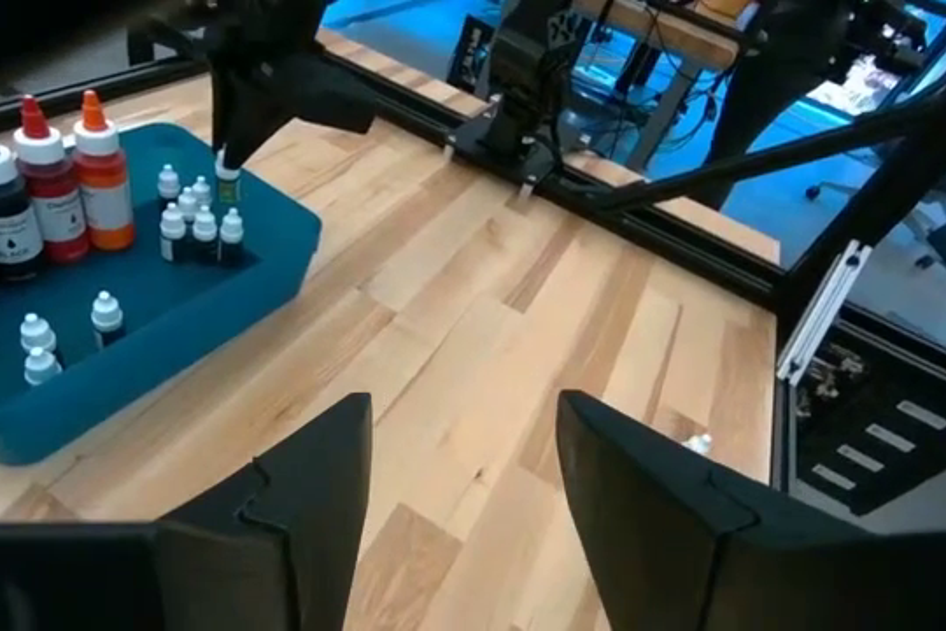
Measured along the approach axis, the fingertips are short of the tray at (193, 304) by 231 mm.
Measured sideways from the fingers, the position of the tray is 148 mm to the left.
The white cap at (107, 309) is located 319 mm from the end effector's fingertips.
